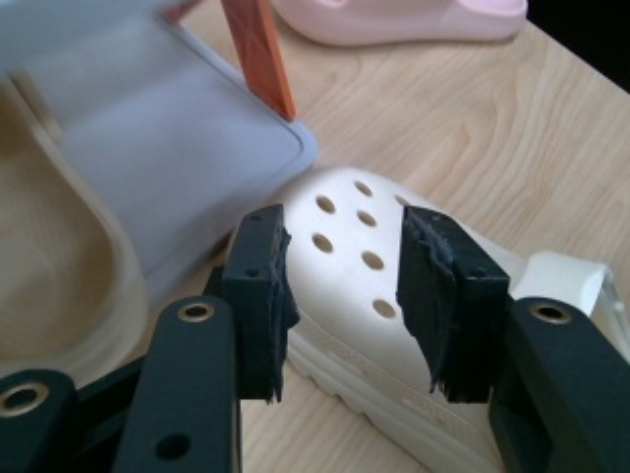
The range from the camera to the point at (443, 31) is 38cm.
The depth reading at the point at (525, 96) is 39cm.
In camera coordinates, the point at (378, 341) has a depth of 18cm.
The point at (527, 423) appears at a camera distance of 7cm.
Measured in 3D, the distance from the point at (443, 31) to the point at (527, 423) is 38cm.
